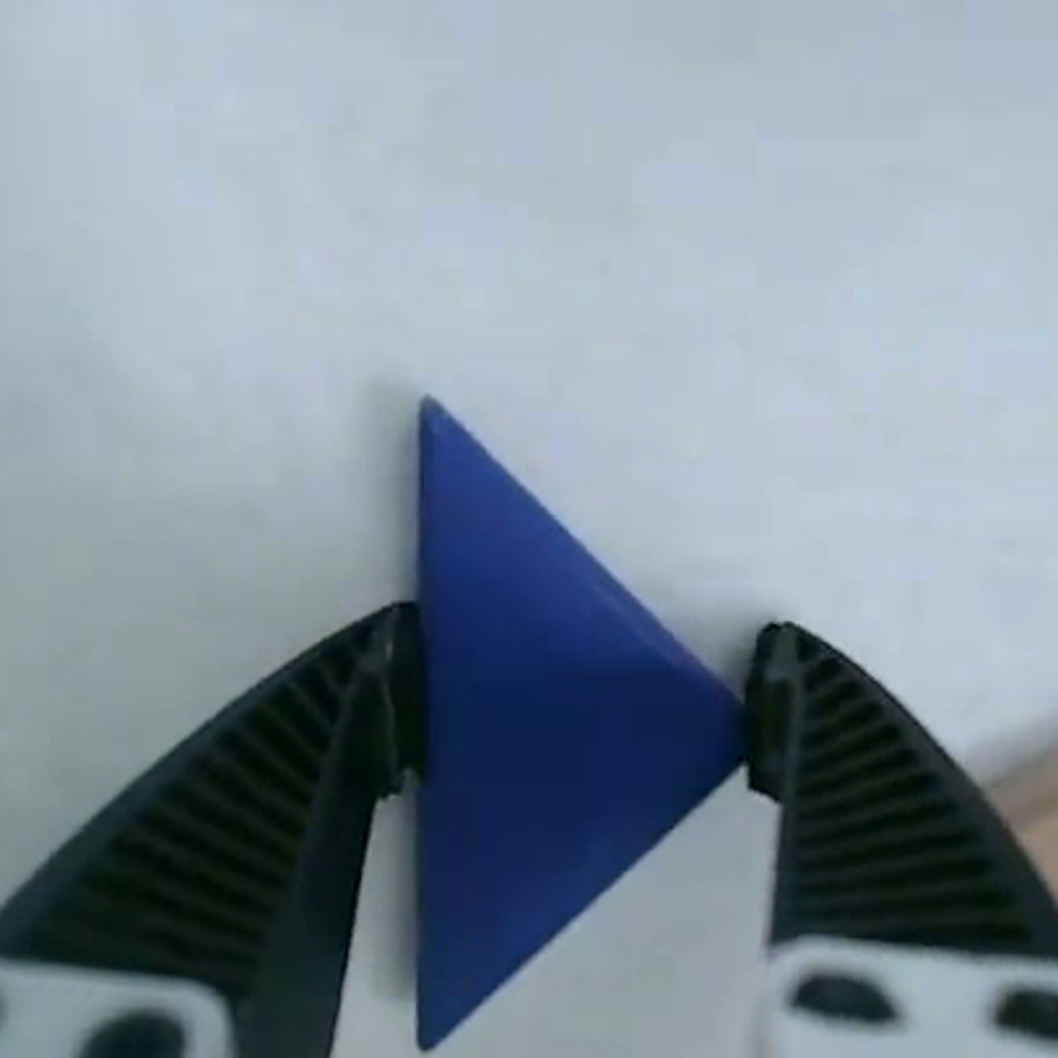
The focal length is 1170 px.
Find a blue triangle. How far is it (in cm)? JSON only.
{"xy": [534, 690], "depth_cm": 12.3}
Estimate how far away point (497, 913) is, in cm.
12.6
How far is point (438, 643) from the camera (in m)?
0.124
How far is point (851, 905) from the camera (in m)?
0.088
